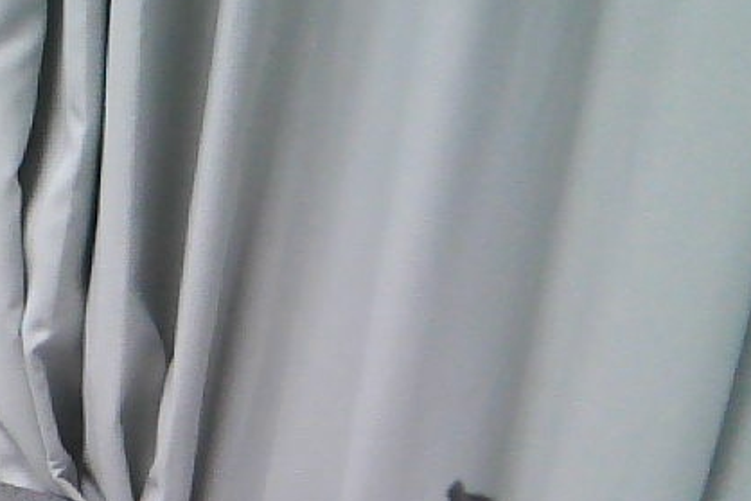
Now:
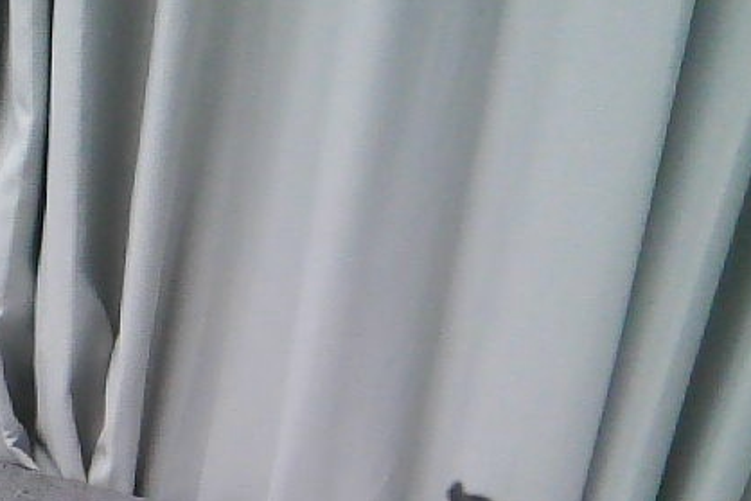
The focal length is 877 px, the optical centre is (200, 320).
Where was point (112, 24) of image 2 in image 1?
[171, 27]
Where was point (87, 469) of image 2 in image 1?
out of view
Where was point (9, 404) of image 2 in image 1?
[56, 433]
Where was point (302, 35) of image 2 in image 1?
[376, 35]
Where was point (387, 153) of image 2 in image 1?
[470, 162]
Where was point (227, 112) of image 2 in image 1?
[293, 120]
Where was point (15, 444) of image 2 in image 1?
[61, 475]
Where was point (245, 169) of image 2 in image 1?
[311, 182]
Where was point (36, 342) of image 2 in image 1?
[85, 366]
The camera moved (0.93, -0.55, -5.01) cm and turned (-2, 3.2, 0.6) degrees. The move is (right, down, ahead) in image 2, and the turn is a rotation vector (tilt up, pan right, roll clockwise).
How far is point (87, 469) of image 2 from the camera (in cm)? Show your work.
In image 1: out of view, so can't triangulate
Estimated depth ≈ 75.2 cm
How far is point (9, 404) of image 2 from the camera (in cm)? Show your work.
In image 1: (56, 433)
Lens distortion: small
With the camera's turn undone = (56, 433) rotated by (2, -3.2, -0.6) degrees = (7, 405)
Parallax in x = 7 - 9 = -2 px, too small to triangulate
Estimated depth ≈ 73.3 cm
